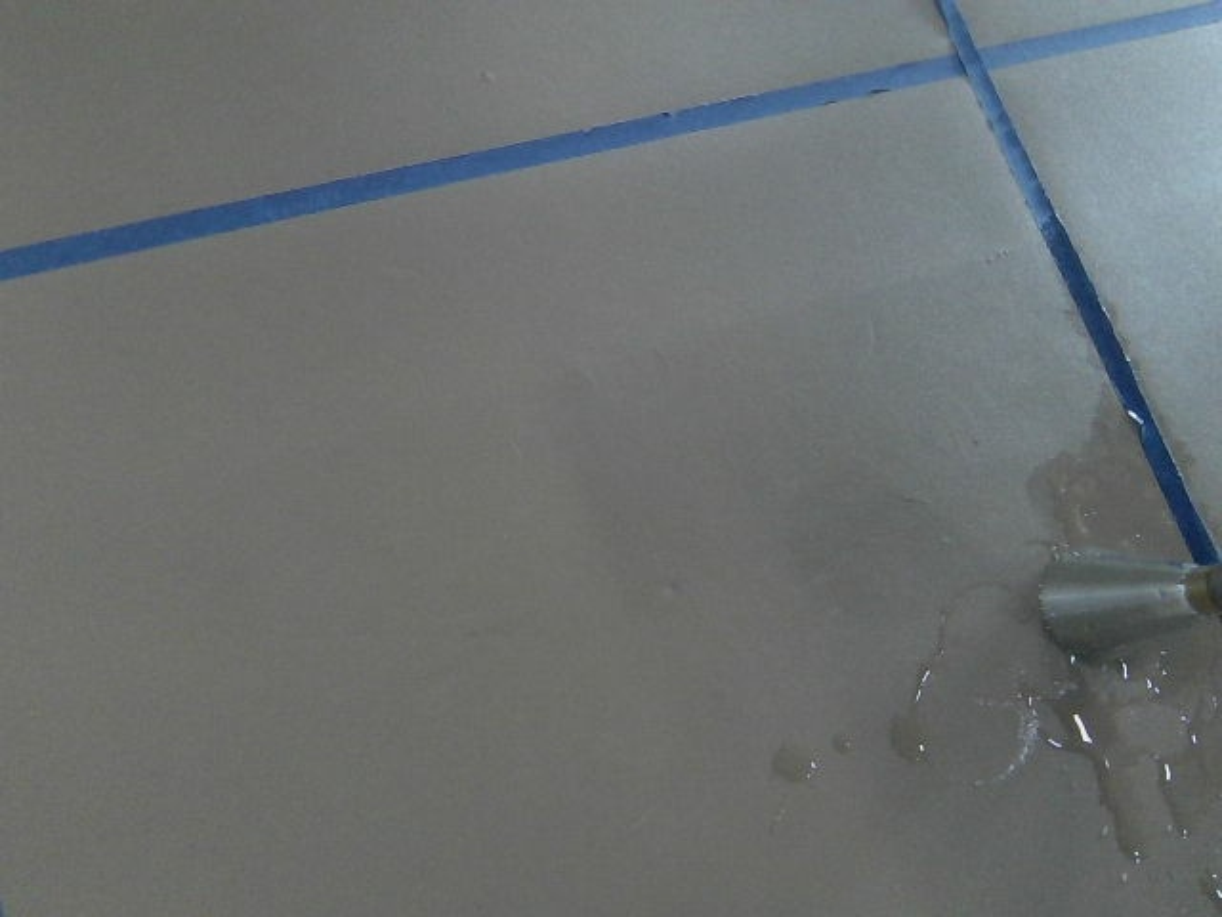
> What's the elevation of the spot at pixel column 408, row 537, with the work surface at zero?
0 mm
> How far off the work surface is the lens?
280 mm
